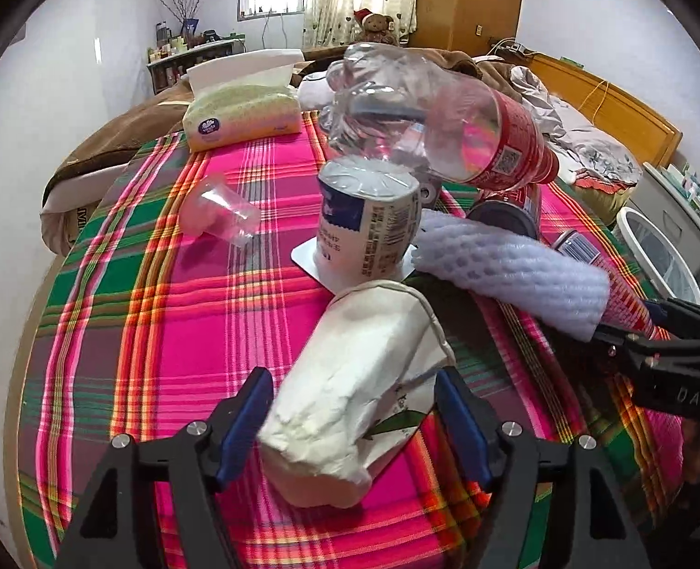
1. Checking: how far is the point at [138, 153] from my camera right now? Reply in plain English.
Somewhere near 287 millimeters.
2. Distance from camera to the point at [184, 312] minus distance to the point at [318, 345]: what is it? Reply in plain English.
Depth difference is 34 millimeters.
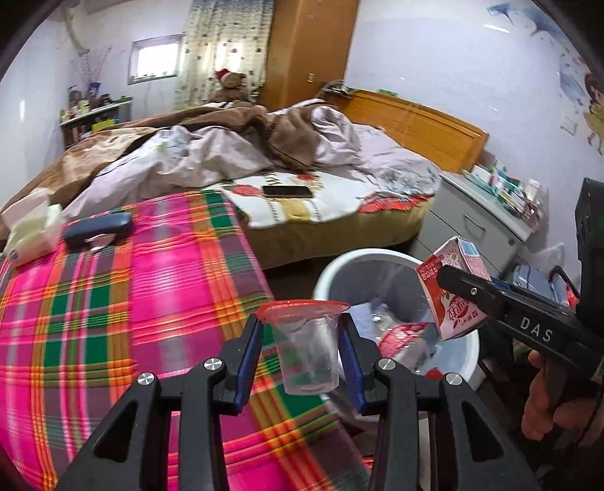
3. Checking: how far is the point at [135, 364] from my camera right now? Reply in plain English.
Somewhere near 166 millimeters.
4. Distance from camera to the point at [111, 283] minus distance to the point at [426, 382]: what is it? Reply in plain English.
Depth difference is 157 millimeters.
